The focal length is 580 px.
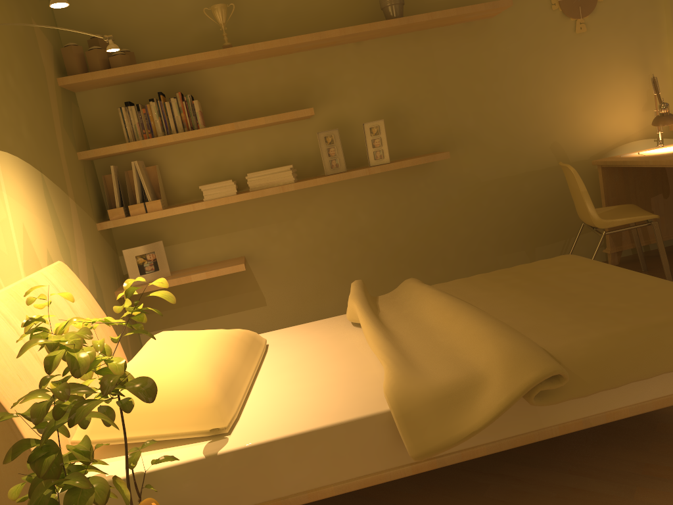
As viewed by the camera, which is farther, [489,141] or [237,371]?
[489,141]

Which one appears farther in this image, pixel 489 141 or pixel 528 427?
pixel 489 141

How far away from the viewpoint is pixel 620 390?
1.74 m

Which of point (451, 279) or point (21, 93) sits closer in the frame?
point (21, 93)

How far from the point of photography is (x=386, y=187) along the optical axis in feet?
12.4

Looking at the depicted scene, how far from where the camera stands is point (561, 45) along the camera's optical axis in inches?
150

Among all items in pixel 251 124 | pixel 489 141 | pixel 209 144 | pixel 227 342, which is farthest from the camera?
pixel 489 141

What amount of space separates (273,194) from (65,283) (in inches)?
53.7

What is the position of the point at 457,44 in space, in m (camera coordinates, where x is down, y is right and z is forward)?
(-1.32, 0.77, 3.70)

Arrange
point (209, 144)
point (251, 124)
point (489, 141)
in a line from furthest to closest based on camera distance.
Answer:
point (489, 141)
point (209, 144)
point (251, 124)

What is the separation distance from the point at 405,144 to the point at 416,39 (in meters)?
0.66

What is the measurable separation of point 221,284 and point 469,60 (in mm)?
2133

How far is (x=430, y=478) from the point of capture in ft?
6.38

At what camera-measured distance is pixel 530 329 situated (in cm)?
192

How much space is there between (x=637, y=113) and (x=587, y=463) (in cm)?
292

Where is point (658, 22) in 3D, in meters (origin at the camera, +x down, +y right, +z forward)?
(-1.53, 2.14, 3.88)

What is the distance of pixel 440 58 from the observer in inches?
146

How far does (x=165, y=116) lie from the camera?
3.30 m

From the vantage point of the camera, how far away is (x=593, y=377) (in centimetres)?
166

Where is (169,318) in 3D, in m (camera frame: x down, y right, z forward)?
(0.42, -1.06, 3.70)

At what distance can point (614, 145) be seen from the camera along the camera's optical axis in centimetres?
396

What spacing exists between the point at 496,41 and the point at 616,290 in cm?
219

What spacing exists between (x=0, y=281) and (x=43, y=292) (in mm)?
147
